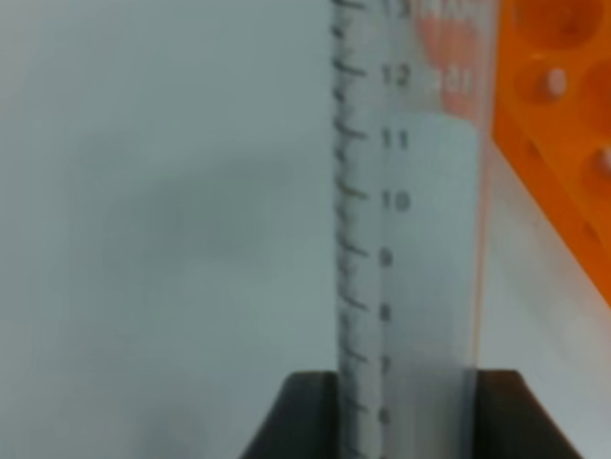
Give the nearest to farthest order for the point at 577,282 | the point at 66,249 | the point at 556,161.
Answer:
the point at 556,161, the point at 577,282, the point at 66,249

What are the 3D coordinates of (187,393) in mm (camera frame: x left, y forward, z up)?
(41, 344, -58)

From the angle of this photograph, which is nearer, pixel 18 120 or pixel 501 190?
pixel 501 190

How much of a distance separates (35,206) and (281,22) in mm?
120

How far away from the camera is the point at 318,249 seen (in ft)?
1.150

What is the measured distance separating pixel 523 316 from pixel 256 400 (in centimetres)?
9.7

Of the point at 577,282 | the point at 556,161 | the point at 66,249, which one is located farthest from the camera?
the point at 66,249

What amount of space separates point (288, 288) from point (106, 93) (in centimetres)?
11.4

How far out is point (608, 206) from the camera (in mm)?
278

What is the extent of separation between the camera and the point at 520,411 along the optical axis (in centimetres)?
9.8

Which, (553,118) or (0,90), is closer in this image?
(553,118)

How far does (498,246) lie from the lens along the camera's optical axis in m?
0.336

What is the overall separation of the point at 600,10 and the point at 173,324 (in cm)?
18.4

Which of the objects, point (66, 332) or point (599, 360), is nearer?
point (599, 360)

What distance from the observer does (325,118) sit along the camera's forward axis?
366 millimetres

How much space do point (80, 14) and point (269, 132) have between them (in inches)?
3.97

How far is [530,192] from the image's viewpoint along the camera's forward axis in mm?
336

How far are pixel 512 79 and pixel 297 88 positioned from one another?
102 mm

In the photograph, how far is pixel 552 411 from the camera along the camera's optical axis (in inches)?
12.41

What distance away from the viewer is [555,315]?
0.324m

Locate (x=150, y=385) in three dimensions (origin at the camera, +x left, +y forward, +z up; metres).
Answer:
(0.055, 0.348, -0.055)

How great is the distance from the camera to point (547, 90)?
30.1 cm

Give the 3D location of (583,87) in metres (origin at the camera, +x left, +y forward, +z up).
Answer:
(-0.087, 0.292, 0.044)
